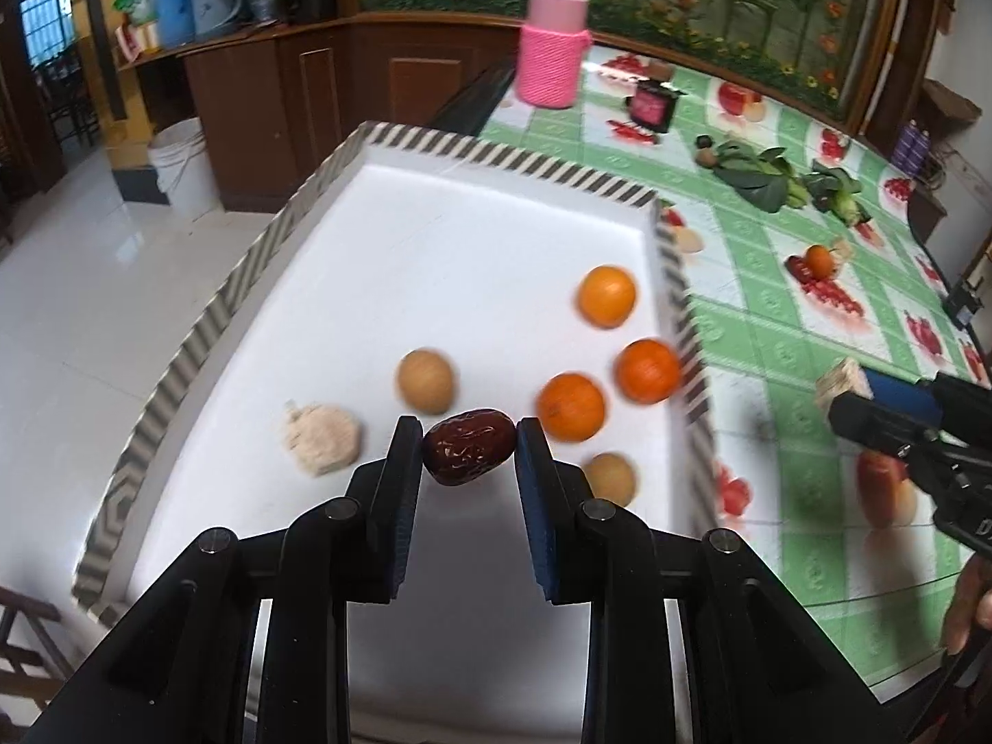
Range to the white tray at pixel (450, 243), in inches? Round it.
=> Somewhere near 10 in.
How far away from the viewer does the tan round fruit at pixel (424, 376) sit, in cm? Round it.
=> It's roughly 17 cm from the lens.
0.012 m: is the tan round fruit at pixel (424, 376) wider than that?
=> yes
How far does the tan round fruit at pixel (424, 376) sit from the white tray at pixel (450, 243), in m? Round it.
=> Close to 0.11 m.
